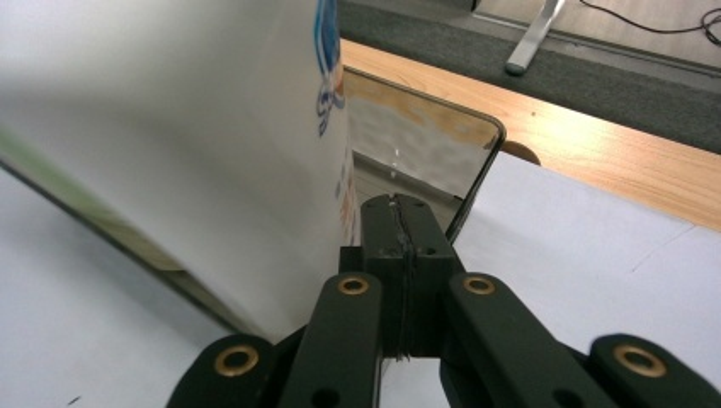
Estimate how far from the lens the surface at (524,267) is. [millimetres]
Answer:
224
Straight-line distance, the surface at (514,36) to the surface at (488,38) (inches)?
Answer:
3.7
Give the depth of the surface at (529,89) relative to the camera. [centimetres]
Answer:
122.0
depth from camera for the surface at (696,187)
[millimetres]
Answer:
275
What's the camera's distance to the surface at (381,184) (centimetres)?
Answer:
26.2
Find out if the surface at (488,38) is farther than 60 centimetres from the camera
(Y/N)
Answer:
Y
